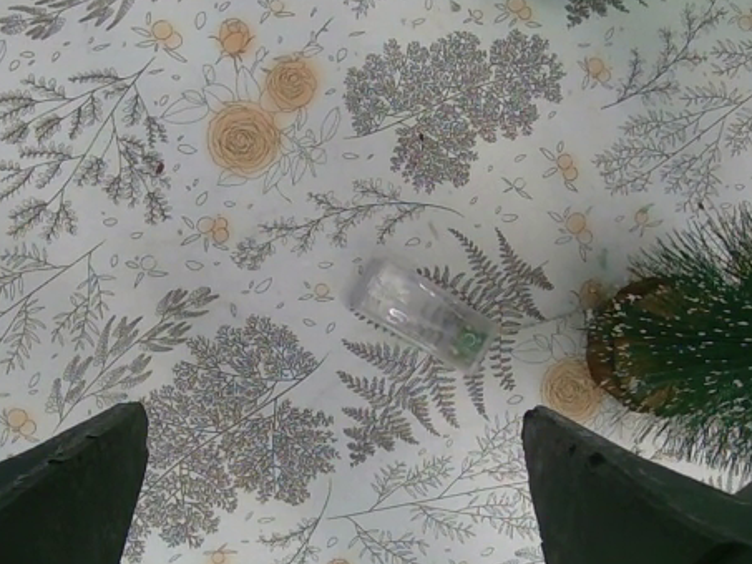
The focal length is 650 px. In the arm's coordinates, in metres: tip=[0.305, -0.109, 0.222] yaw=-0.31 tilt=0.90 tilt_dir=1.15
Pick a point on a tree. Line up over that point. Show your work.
Tree: at (732, 339)
Where the gripper would land: (281, 382)
Error right in the picture ~ 0.148 m
Error up in the picture ~ 0.022 m
Picture right, in the arm's axes = (cos(yaw), sin(yaw)) = (cos(-0.31), sin(-0.31)) = (0.952, -0.305)
Picture up, in the arm's axes = (-sin(yaw), cos(yaw)) = (0.305, 0.952)
Move = error right * picture right + error up * picture up = 0.148 * (0.952, -0.305) + 0.022 * (0.305, 0.952) = (0.148, -0.024) m
Target = tip + move = (0.305, -0.109) + (0.148, -0.024) = (0.453, -0.133) m
Distance to move = sqrt(0.148**2 + (-0.024)**2) = 0.150 m
Lined up before the move (within 0.02 m)? 0.150 >= 0.02, so no
